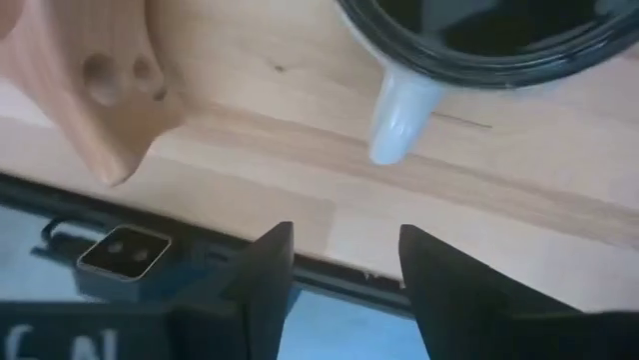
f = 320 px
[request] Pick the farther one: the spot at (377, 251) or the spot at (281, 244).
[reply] The spot at (377, 251).
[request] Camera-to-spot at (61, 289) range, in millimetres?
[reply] Approx. 293 mm.
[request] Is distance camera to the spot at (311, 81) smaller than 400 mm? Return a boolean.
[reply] True
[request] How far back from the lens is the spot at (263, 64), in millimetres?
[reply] Approx. 194 mm.
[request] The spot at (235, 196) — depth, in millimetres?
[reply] Approx. 233 mm.
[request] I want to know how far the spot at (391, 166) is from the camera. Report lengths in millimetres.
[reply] Approx. 210 mm.
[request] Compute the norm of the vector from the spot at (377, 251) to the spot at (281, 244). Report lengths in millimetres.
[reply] Approx. 168 mm.
